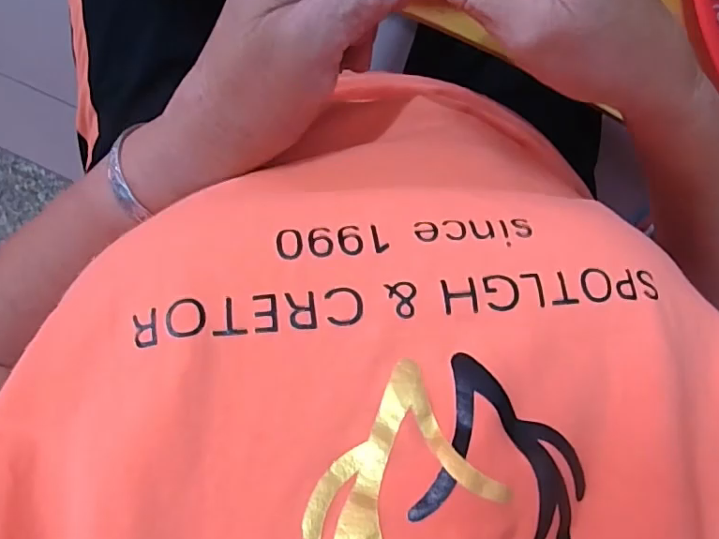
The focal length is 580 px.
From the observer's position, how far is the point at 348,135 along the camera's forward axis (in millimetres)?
235

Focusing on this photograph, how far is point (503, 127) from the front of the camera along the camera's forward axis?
0.296m

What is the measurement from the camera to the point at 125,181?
0.218 metres

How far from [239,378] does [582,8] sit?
0.164 m

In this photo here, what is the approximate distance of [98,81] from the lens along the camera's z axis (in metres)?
0.362

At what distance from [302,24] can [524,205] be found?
99 millimetres

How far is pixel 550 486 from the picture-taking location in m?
0.140

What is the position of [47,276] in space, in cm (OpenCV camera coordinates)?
(-13.9, 0.1, 23.0)

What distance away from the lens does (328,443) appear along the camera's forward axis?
0.482 ft

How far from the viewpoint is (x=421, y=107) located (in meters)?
0.265

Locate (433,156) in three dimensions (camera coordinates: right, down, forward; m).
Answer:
(0.029, -0.045, 0.226)

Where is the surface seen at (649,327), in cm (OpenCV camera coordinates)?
(9.6, 1.8, 17.3)

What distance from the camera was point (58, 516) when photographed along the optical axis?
12.5 cm

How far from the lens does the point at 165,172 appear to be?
21.3 cm
